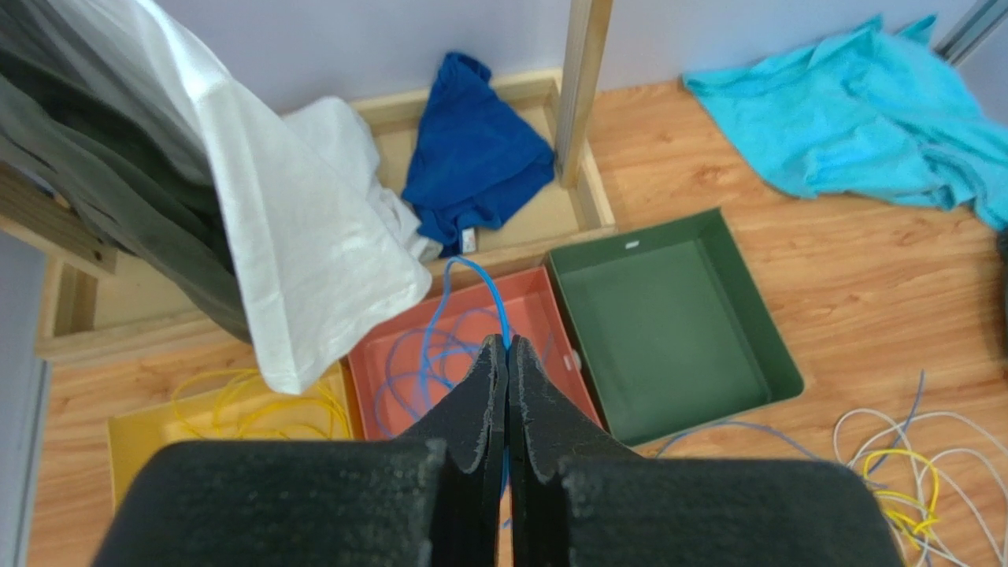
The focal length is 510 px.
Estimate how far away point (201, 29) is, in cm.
46.6
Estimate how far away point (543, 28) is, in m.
0.549
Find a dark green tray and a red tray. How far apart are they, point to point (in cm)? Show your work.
Dark green tray: at (687, 363), depth ~ 51.8 cm
Red tray: at (467, 321), depth ~ 53.3 cm
Gap in the image plane ~ 22.9 cm
Depth gap = 53.3 - 51.8 = 1.5 cm
Straight-line distance = sqrt(gap in the image plane**2 + depth gap**2) = sqrt(22.9**2 + 1.5**2) = 22.9 cm
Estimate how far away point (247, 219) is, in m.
0.222
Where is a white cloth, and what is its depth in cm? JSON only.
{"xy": [331, 276], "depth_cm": 30.1}
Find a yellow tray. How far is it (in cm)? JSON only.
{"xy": [145, 430], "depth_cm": 46.7}
